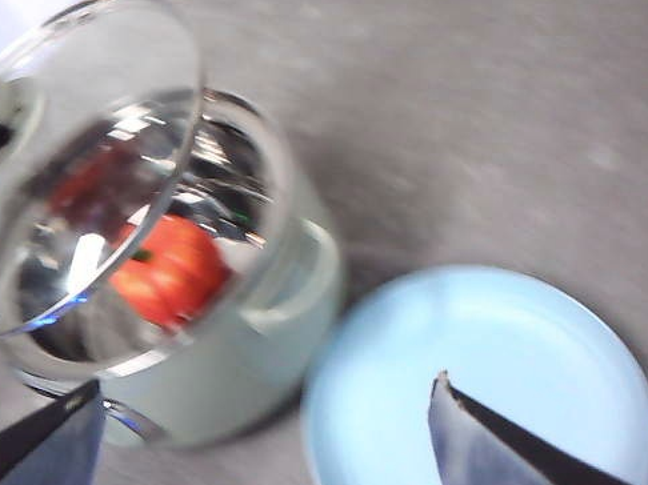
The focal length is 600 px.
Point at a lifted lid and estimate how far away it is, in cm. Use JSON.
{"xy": [59, 161], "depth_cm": 43.7}
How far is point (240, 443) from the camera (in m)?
0.435
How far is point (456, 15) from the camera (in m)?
0.583
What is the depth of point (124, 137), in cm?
44.4
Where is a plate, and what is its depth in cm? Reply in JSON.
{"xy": [511, 361], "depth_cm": 38.8}
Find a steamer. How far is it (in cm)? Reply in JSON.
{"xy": [231, 348], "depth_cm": 35.1}
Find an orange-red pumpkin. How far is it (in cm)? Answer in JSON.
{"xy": [172, 269], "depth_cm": 40.8}
